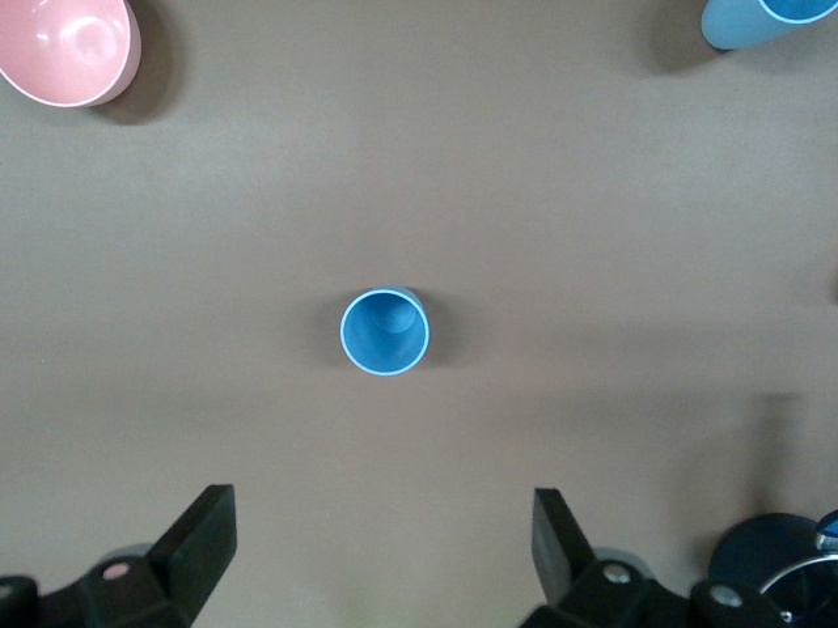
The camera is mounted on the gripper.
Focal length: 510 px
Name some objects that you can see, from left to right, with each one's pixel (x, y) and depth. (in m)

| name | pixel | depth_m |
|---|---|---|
| pink bowl | [55, 52] | 0.499 |
| blue cup | [385, 331] | 0.557 |
| black metal mug | [792, 559] | 0.513 |

